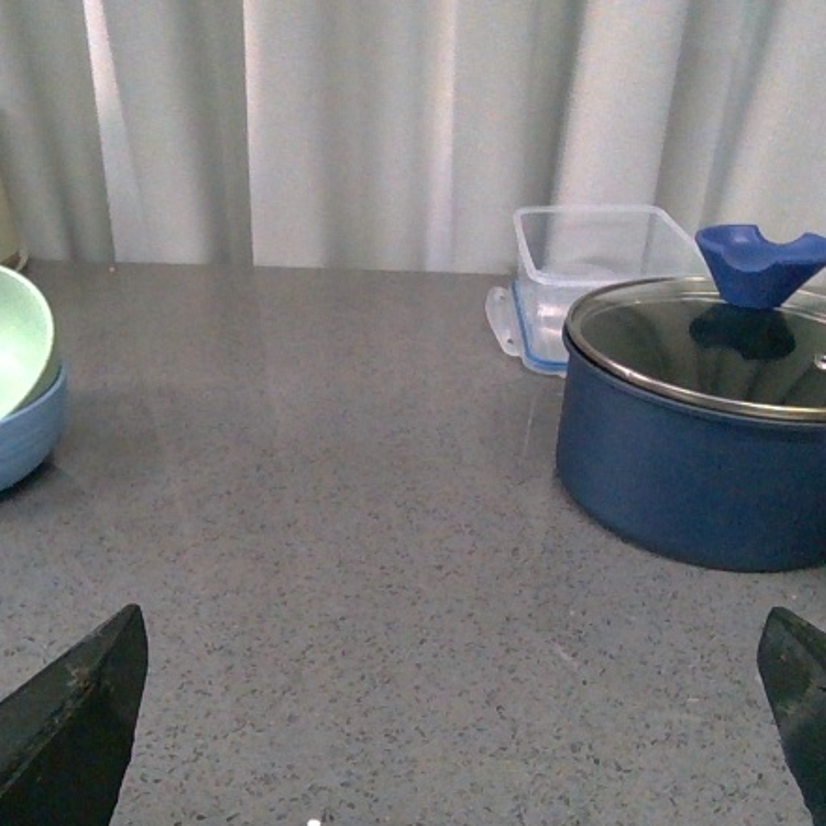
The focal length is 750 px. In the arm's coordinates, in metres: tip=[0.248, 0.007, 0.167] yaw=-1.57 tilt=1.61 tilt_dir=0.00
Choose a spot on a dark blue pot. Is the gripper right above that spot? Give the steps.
Dark blue pot: at (725, 439)
Where the gripper would land: below the image
Gap right in the image ≈ 0.138 m
Gap up in the image ≈ 0.207 m
Image right, in the arm's axes = (cos(yaw), sin(yaw)) = (cos(-1.57), sin(-1.57)) = (0.001, -1.000)
Image up, in the arm's axes = (-sin(yaw), cos(yaw)) = (1.000, 0.001)
Move = gap right × image right + gap up × image up = 0.138 × (0.001, -1.000) + 0.207 × (1.000, 0.001) = (0.207, -0.138) m
New position = tip + move = (0.248, 0.007) + (0.207, -0.138) = (0.455, -0.131) m
Length of the move = √(0.207² + (-0.138)²) = 0.249 m
Lined up (within 0.02 m)? 0.249 ≥ 0.02, so no
